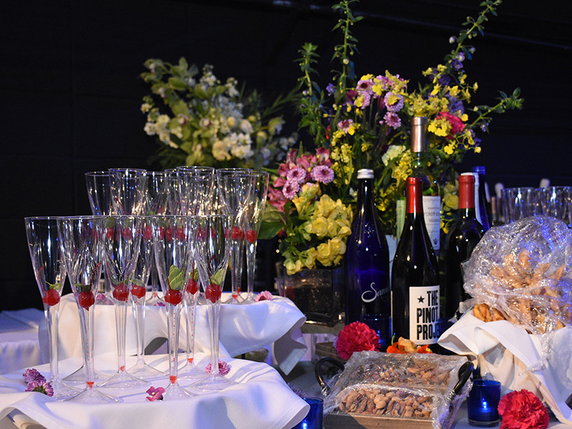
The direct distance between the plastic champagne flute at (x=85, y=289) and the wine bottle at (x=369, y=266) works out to 50.5 centimeters.
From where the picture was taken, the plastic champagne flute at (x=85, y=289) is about 92.3 centimeters away.
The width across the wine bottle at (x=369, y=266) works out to 6.3 centimeters.
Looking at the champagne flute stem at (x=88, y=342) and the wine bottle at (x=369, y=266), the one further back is the wine bottle.
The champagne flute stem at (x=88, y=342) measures 1.1 centimeters across.
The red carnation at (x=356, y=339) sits 114.1 centimeters from the camera.
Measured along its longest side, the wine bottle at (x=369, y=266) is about 28.3 centimeters.
